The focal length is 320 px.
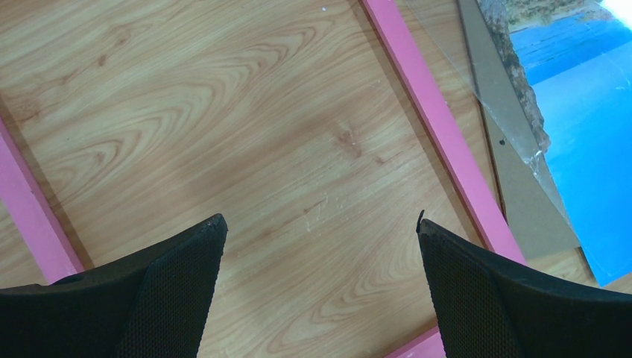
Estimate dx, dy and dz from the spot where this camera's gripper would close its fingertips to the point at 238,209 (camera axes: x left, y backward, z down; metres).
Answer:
(0.068, -0.115, 0.004)

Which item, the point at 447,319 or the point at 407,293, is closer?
the point at 447,319

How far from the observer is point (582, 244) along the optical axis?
291mm

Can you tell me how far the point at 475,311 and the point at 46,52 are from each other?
0.337 m

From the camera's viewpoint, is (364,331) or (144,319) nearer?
(144,319)

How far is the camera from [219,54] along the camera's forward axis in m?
0.266

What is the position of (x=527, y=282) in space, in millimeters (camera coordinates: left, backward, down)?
(-49, -75, 24)

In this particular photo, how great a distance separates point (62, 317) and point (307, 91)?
0.791ft

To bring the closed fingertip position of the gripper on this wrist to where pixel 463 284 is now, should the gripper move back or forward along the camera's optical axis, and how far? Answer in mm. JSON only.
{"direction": "back", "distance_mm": 50}

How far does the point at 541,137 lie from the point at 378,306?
211 mm

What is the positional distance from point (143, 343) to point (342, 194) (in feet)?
0.672

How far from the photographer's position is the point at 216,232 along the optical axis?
13.6 centimetres

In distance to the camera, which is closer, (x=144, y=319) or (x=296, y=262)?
(x=144, y=319)

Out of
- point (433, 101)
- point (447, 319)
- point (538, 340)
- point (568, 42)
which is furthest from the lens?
point (568, 42)

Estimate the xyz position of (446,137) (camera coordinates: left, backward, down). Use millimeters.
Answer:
(-104, -267, -37)

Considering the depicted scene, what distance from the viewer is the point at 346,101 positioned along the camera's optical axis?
10.88 inches

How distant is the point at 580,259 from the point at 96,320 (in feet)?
1.209

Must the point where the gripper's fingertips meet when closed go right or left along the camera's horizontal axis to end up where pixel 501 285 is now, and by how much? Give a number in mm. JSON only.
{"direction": "right", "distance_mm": 45}

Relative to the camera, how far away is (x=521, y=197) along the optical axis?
0.286m

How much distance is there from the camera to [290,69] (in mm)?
272

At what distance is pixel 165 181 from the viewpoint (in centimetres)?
25.9

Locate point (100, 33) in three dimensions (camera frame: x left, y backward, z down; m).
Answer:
(0.178, -0.256, -0.120)

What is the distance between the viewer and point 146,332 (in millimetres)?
83

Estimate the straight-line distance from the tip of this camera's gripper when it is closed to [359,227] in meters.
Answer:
0.131

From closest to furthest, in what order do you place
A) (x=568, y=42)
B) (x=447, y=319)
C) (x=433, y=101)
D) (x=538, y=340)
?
(x=538, y=340), (x=447, y=319), (x=433, y=101), (x=568, y=42)

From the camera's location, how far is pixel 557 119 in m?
0.292

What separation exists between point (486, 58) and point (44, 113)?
14.69 inches
